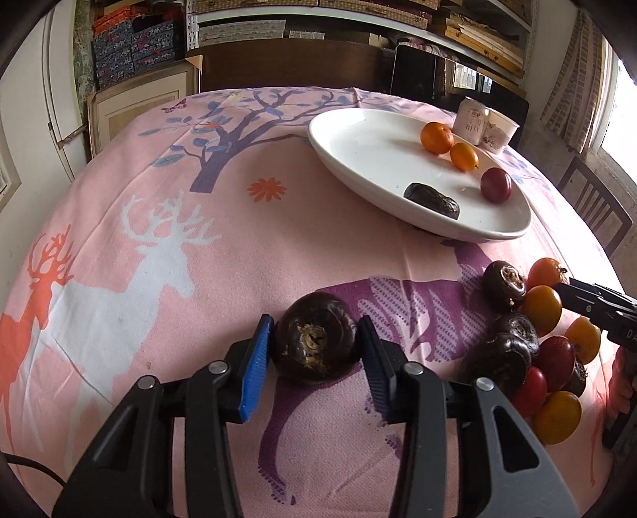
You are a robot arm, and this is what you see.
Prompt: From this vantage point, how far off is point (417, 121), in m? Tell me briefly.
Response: The camera sees point (417, 121) at a depth of 0.293 m.

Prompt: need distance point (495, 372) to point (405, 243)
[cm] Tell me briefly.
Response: Going straight from point (495, 372) to point (405, 243) covers 11.2 cm.

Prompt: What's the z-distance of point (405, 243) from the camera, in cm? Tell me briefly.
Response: Looking through the camera, point (405, 243) is about 17.3 cm away.

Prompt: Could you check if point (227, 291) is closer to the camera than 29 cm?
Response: Yes

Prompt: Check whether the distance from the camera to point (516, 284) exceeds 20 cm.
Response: No

